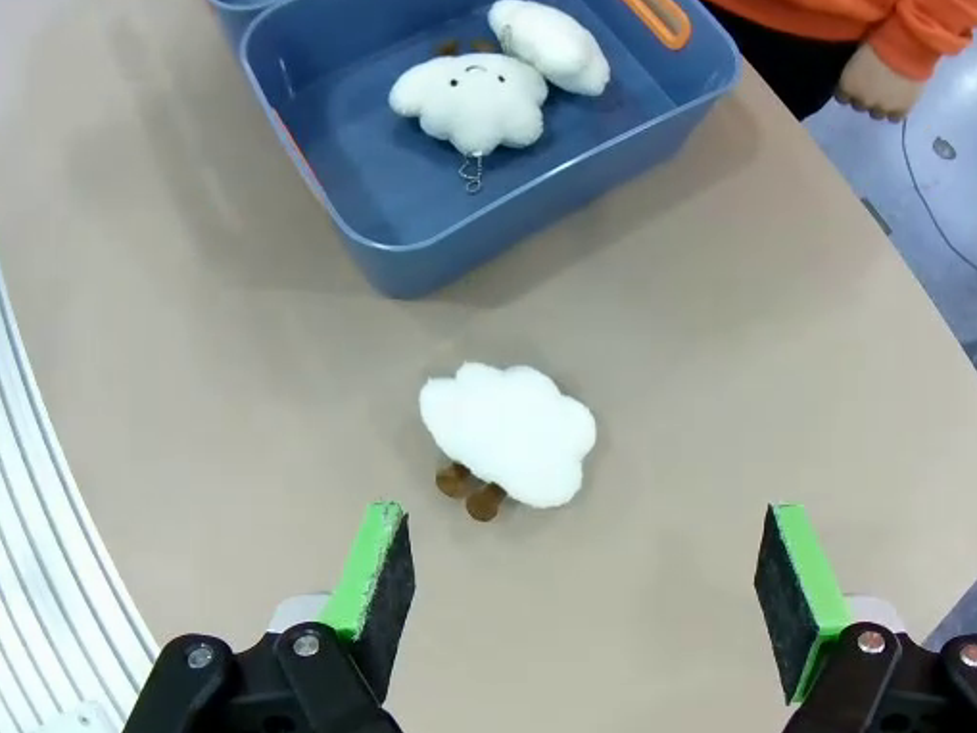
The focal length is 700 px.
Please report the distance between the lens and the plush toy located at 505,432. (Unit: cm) 38.0
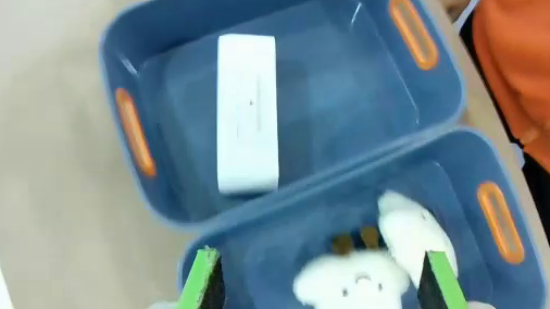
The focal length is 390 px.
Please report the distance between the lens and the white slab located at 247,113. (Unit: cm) 30.2
